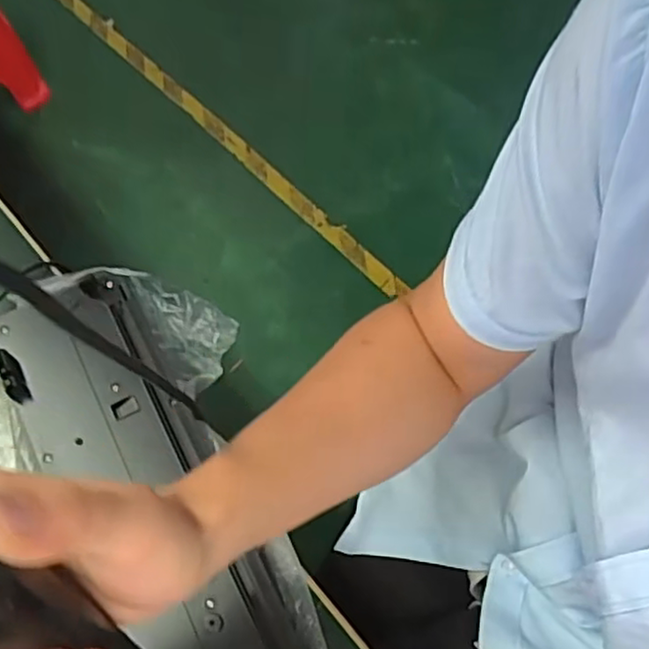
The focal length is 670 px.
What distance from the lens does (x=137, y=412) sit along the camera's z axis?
46.1 centimetres

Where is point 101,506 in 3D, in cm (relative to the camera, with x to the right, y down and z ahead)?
(-7.2, 6.0, 20.9)

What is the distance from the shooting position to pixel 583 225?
31.2 centimetres

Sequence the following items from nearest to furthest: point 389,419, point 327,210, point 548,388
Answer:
point 389,419
point 548,388
point 327,210

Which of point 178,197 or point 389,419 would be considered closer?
point 389,419

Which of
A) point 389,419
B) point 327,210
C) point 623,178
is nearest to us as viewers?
point 623,178

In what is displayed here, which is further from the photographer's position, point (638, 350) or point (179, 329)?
point (179, 329)

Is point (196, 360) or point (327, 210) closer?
point (196, 360)

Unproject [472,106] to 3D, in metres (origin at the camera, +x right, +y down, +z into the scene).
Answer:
(0.340, -0.479, 1.674)

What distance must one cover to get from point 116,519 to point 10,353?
31.5cm

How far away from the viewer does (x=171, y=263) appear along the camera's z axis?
1376mm

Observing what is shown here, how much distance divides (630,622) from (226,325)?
0.35 metres

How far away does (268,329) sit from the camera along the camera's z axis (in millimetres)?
1344

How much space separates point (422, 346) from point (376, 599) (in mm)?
218

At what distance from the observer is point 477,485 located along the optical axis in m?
0.49

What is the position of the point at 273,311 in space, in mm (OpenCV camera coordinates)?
(-99, -15, 1321)

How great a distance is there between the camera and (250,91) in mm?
1911

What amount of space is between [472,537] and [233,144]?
1.26 meters

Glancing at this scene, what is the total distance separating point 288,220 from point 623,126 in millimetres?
1222

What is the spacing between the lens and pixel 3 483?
0.19m

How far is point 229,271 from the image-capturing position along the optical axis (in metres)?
1.38

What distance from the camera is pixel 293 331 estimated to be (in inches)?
53.31

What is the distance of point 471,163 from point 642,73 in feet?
4.10
